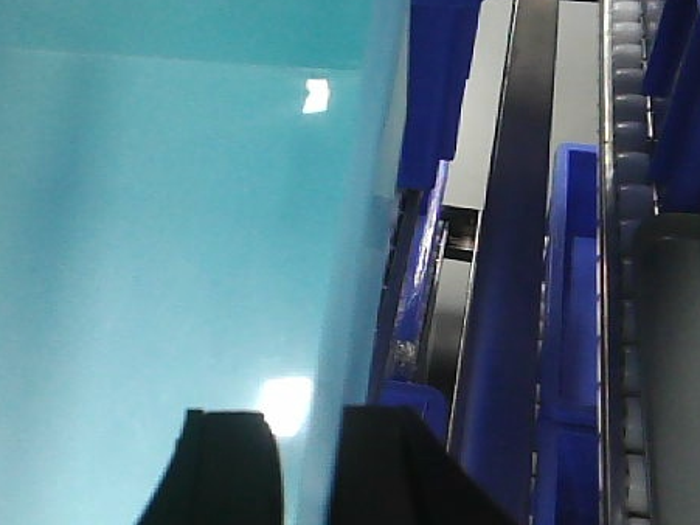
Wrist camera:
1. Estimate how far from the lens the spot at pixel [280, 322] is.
23.1 centimeters.
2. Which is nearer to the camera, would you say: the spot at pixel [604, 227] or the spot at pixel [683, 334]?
The spot at pixel [683, 334].
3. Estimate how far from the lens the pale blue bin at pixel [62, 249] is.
22.1 centimeters.
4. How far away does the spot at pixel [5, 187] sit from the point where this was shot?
22.4 centimeters.
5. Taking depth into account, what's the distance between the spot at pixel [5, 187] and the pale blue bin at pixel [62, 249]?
2.7 centimeters.
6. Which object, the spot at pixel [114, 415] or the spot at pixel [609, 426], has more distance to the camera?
The spot at pixel [609, 426].
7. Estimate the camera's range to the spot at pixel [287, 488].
24.0 centimeters.
